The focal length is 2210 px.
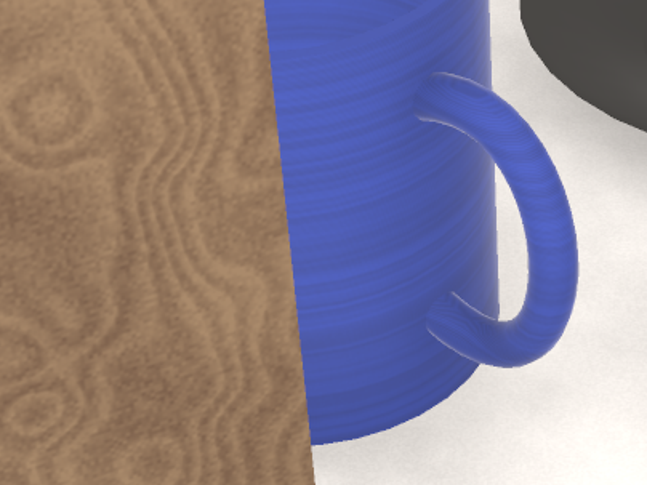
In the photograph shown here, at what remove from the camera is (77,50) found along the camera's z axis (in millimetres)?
240

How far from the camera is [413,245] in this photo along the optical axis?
46.2 centimetres

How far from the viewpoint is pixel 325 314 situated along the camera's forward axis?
463mm

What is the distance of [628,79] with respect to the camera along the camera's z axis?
0.568 metres

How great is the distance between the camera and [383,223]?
17.87 inches

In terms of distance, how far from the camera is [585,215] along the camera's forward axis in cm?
54.2

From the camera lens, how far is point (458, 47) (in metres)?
0.446
